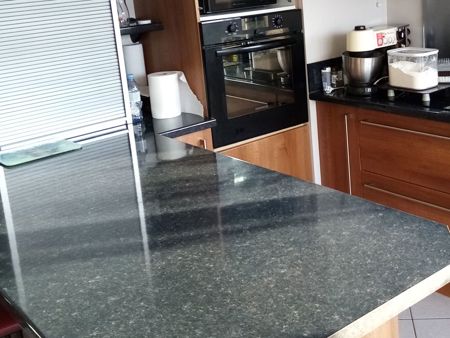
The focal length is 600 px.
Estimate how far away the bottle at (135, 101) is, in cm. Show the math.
Edge pixels: (131, 74), (138, 122)
Real span ≈ 23.7 cm
Apparent span = sqrt((138 - 131)^2 + (122 - 74)^2) = 49 px
Depth = focal length * real span / apparent span = 600 * 23.7 / 49 = 290.2 cm
